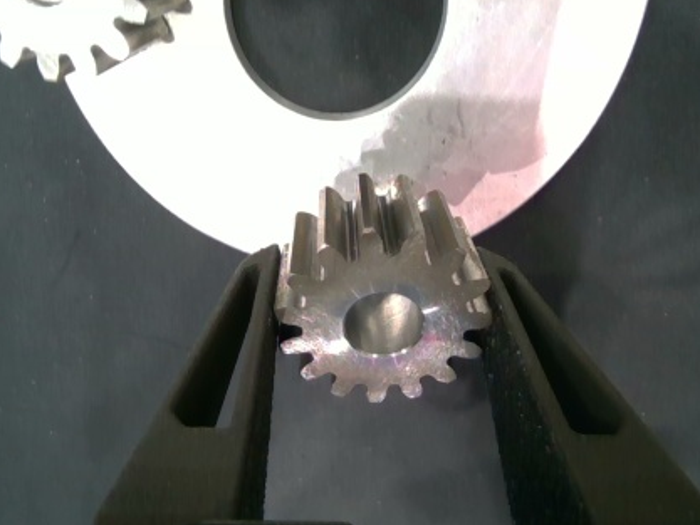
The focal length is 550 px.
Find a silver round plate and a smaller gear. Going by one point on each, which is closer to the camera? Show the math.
Silver round plate: at (514, 141), depth ≈ 14.0 cm
Smaller gear: at (378, 309), depth ≈ 11.1 cm
Compare the depths: 11.1 < 14.0
Closer to the camera: smaller gear
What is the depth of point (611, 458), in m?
0.073
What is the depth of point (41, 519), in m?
0.248
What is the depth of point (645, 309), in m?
0.172
